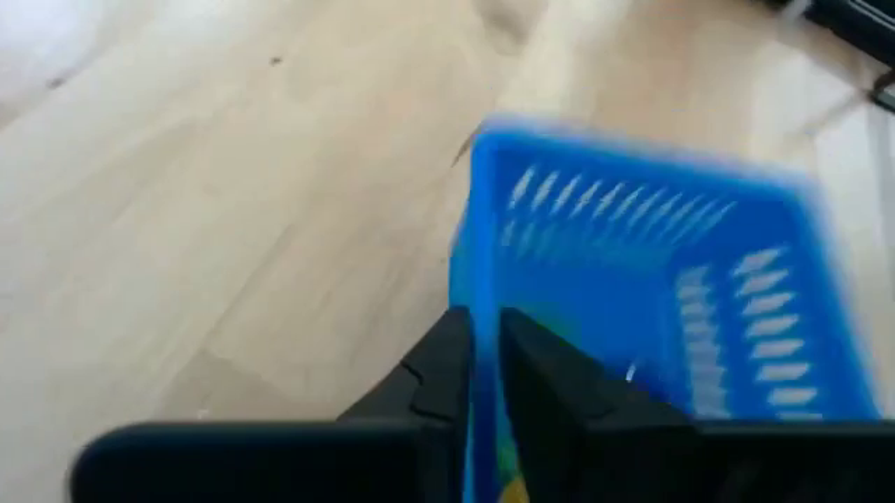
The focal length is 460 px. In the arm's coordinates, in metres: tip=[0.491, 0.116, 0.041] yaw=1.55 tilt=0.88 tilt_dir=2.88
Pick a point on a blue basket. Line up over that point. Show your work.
Blue basket: pixel (653, 252)
Spot straight below the gripper: (433, 375)
Gap right in the picture ~ 0.081 m
Gap up in the picture ~ 0.047 m
Picture right, in the arm's axes = (cos(yaw), sin(yaw)) = (cos(1.55), sin(1.55)) = (0.021, 1.000)
Picture up, in the arm's axes = (-sin(yaw), cos(yaw)) = (-1.000, 0.021)
Move = gap right * picture right + gap up * picture up = 0.081 * (0.021, 1.000) + 0.047 * (-1.000, 0.021) = (-0.045, 0.082) m
New position = tip + move = (0.491, 0.116) + (-0.045, 0.082) = (0.446, 0.198) m
Distance to move = sqrt((-0.045)**2 + 0.082**2) = 0.094 m
Lined up already (within 0.02 m)? 0.094 >= 0.02, so no
